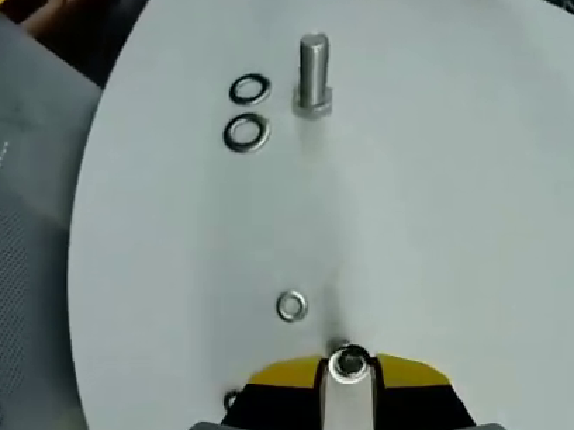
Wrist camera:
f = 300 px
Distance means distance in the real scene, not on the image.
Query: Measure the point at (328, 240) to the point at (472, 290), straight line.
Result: 10.6 cm.
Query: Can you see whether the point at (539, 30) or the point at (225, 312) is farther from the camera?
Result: The point at (539, 30).
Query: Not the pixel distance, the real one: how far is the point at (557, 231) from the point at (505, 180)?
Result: 7.0 cm.
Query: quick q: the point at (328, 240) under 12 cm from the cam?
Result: No.
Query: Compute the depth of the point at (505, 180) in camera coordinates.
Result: 19.6 cm.
